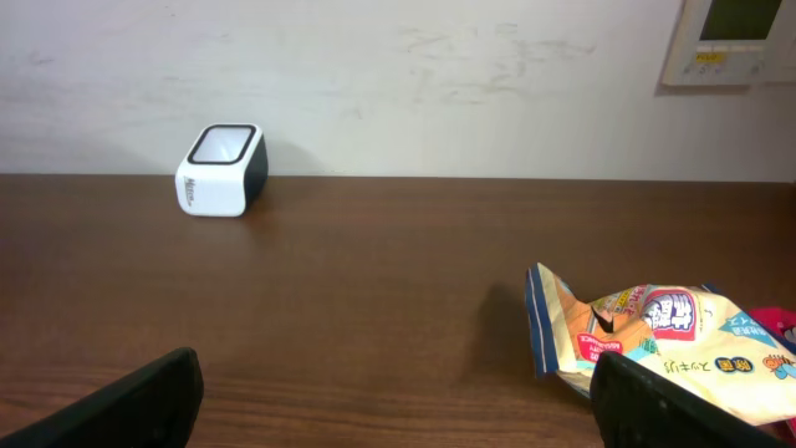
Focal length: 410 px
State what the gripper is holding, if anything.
The gripper isn't holding anything.
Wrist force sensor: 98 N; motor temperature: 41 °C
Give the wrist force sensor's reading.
The wrist force sensor reads 98 N.
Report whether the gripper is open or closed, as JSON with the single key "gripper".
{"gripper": "open"}
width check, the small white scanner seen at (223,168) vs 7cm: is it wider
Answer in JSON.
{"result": true}
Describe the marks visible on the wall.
The pale wall has faint, scuffed grey patches and streaks.
